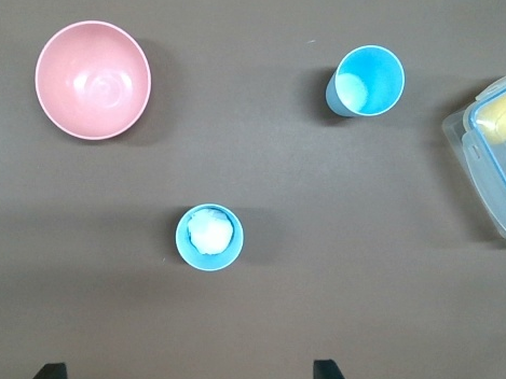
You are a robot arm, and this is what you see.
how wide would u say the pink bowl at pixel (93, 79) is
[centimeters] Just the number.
13
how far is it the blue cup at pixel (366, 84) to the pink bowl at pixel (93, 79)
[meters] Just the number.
0.34
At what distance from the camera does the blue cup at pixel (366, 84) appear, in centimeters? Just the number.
52
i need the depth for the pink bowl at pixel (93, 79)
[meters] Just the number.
0.51
